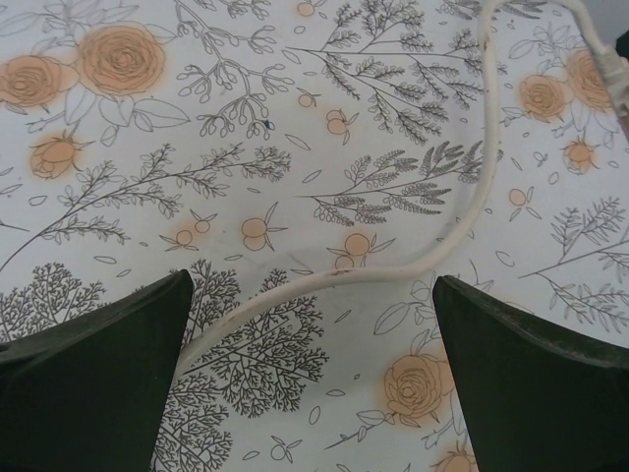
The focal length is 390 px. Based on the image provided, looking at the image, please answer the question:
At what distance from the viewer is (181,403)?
0.153 meters

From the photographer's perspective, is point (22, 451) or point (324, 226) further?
point (324, 226)

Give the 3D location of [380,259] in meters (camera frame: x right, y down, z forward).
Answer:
(0.030, 0.011, 0.179)

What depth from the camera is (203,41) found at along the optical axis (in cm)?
19.2

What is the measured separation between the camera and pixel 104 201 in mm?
167

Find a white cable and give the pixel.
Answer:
[393,272]

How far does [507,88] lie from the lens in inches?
8.39

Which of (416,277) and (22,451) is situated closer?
(22,451)

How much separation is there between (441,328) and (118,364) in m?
0.105

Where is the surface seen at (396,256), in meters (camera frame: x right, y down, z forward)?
(0.037, 0.010, 0.181)

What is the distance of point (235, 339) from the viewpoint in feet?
0.531

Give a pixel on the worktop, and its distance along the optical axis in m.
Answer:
(148, 147), 0.175 m

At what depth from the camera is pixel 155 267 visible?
0.164m

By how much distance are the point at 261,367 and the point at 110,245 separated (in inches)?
3.24

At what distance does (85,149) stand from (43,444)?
13.6 centimetres

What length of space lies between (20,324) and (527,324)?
17.9cm

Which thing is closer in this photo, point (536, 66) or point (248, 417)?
point (248, 417)

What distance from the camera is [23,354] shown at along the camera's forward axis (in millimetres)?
71

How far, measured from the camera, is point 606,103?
0.727 ft
